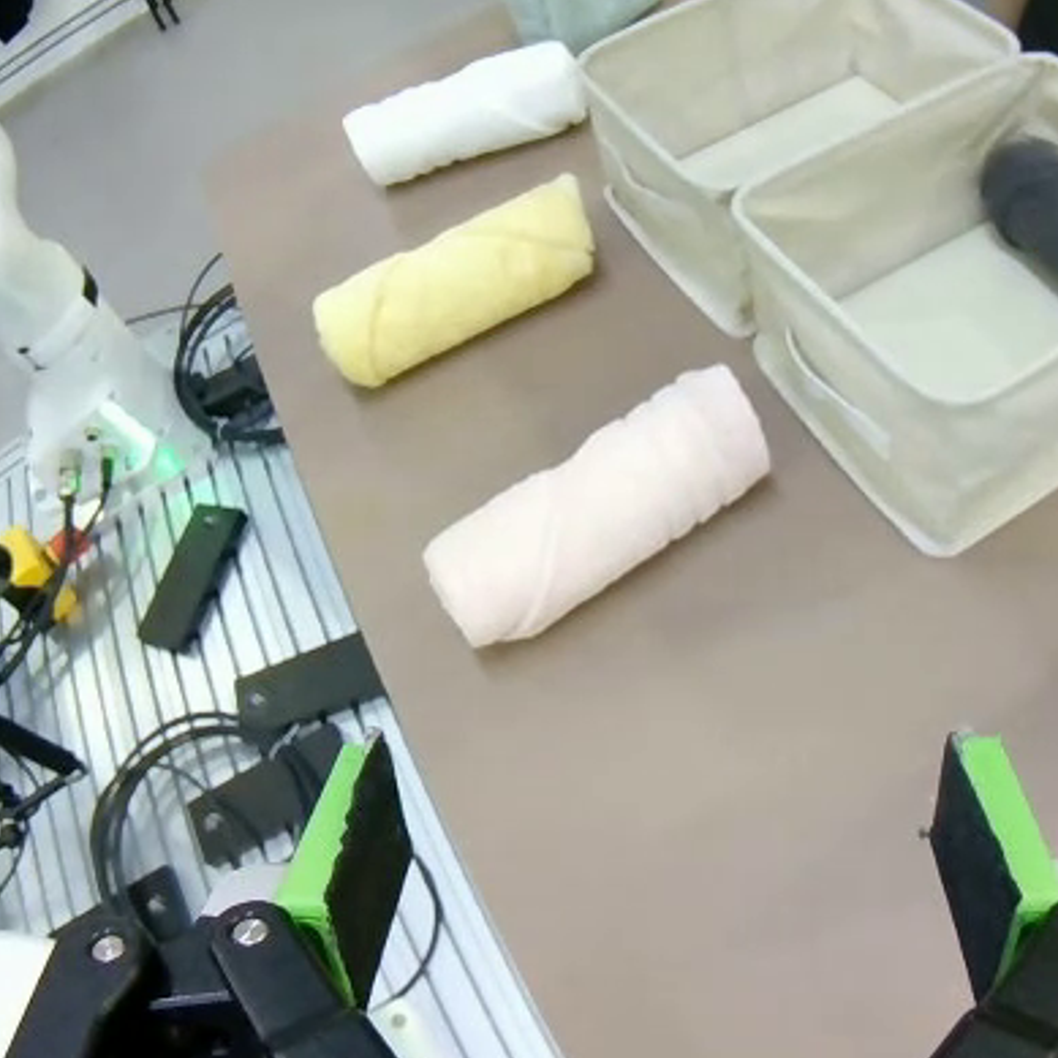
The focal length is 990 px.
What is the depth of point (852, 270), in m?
0.685
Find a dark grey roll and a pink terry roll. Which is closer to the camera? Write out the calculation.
Dark grey roll: at (1056, 210), depth ~ 62.6 cm
Pink terry roll: at (558, 537), depth ~ 56.5 cm
Comparison: 56.5 < 62.6
Closer: pink terry roll
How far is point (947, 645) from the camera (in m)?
0.553
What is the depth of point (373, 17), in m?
2.933
